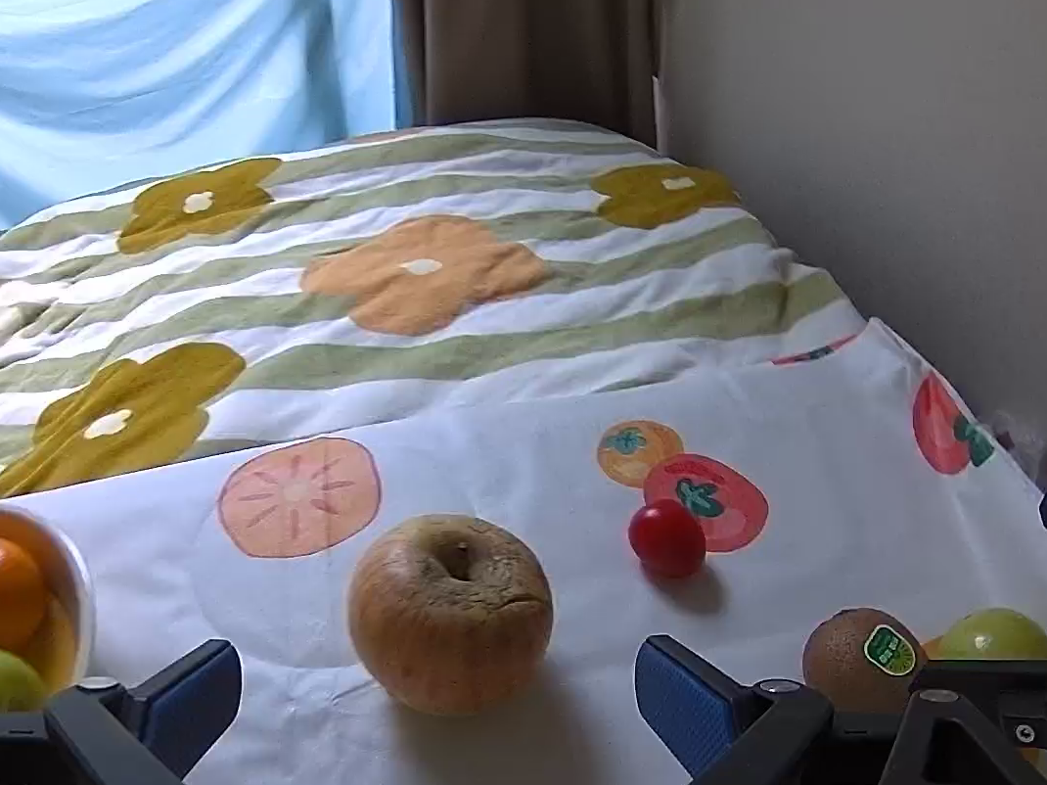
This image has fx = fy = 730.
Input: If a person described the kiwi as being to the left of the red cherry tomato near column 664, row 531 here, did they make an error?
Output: Yes
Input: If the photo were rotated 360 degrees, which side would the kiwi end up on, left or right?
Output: Right
